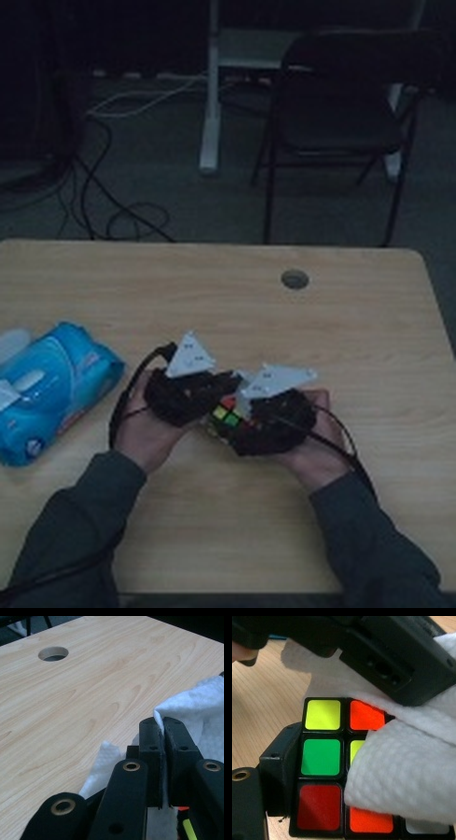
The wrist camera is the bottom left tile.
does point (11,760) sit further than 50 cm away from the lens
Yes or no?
No.

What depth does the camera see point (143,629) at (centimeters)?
42.2 cm.

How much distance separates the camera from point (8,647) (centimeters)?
38.3 cm.

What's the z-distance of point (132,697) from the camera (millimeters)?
282 mm.

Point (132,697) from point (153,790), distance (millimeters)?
216 mm.

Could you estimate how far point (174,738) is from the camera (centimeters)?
8.3 cm.

